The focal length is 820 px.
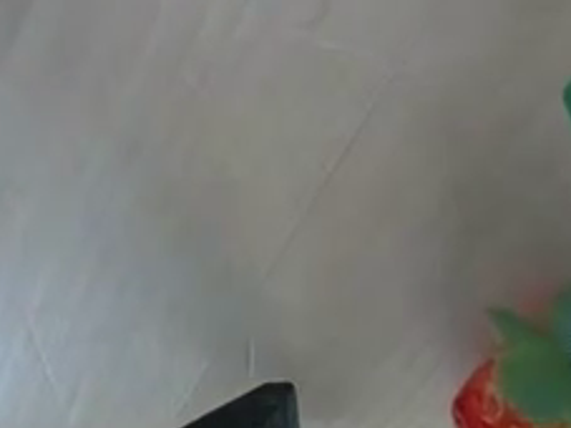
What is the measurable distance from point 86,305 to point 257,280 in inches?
0.93

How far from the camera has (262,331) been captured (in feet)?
0.363

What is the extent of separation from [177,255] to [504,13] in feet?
0.166

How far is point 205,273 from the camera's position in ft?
0.358

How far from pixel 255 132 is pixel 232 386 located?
37mm

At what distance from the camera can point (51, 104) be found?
104 millimetres

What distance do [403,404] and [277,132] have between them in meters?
0.041

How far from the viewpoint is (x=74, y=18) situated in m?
0.099

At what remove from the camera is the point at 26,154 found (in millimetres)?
107

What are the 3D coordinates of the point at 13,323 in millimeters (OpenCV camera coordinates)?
(-36, 15, 118)

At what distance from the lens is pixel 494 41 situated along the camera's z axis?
0.294ft

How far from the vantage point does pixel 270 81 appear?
0.319 ft

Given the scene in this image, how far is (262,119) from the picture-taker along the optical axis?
99 mm

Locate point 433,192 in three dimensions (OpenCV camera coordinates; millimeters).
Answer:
(18, -3, 98)

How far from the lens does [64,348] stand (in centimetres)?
11.8

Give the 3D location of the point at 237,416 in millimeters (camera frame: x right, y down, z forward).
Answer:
(-6, 25, 102)

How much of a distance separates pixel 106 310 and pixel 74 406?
0.017m

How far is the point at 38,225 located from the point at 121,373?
0.023 metres
